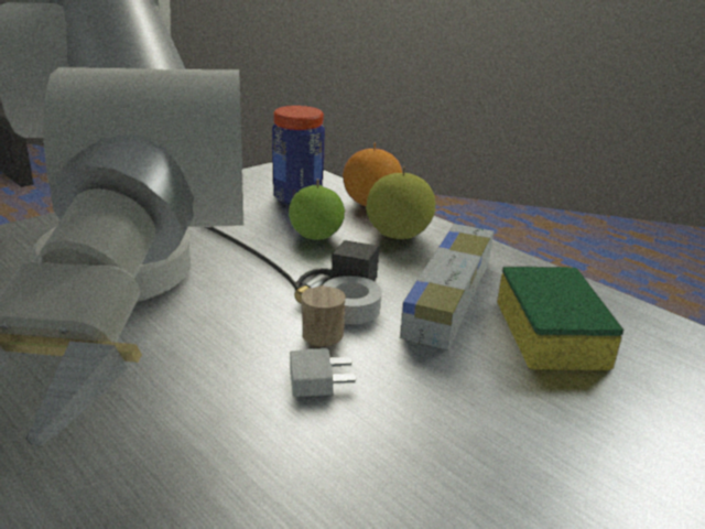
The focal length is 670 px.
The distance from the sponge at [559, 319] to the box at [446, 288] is 0.10 metres.
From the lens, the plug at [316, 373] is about 0.50 metres away.
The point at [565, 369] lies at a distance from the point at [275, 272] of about 0.29 metres.
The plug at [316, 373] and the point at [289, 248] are 0.25 metres apart.
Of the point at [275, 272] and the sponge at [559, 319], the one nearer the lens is the sponge at [559, 319].
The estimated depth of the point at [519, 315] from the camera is 0.57 metres.
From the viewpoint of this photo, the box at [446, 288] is 0.58 metres away.
